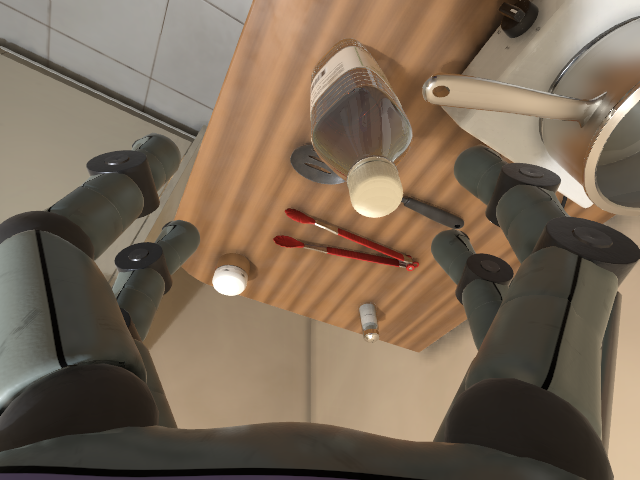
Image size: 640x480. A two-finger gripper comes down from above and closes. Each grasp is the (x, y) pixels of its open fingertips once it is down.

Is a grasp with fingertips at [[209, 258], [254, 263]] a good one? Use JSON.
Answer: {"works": false, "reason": "slips"}

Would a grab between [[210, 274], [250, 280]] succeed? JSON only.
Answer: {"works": true}

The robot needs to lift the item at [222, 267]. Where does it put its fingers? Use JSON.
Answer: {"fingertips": [[209, 269], [253, 278]]}

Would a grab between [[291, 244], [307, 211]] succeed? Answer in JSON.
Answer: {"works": false, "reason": "off_balance"}

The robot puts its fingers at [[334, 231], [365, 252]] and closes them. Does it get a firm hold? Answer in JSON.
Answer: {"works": false, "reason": "too_narrow"}

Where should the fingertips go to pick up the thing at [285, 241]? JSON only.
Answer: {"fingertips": [[341, 257], [359, 226]]}

